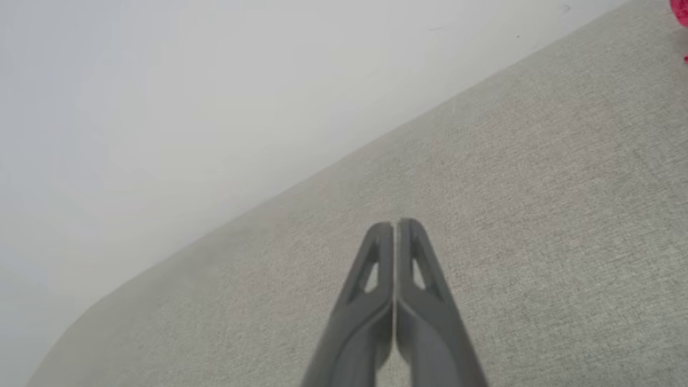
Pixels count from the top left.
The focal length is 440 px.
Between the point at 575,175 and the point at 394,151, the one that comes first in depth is the point at 575,175.
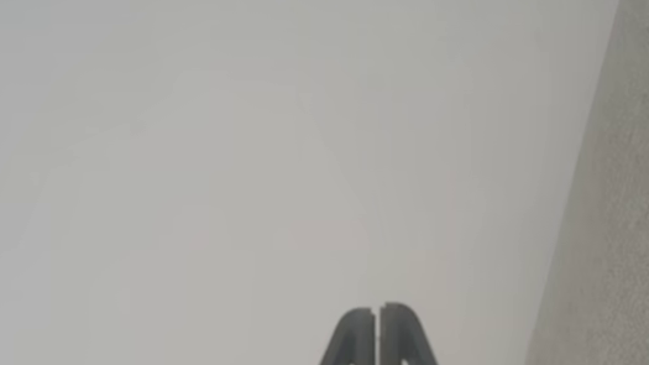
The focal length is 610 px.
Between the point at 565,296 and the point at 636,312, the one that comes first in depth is the point at 636,312.
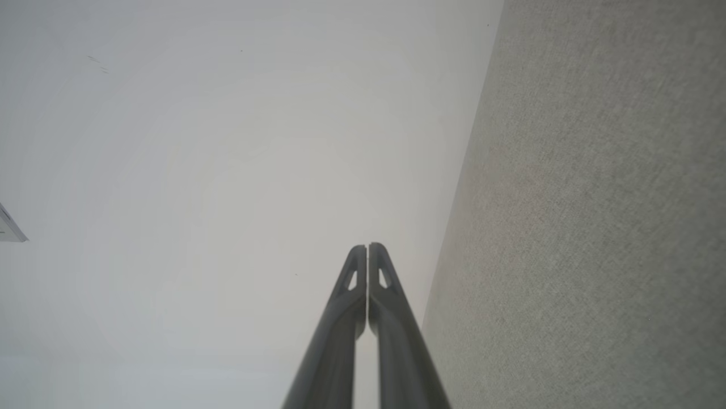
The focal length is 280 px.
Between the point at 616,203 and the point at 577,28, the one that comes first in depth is the point at 616,203.
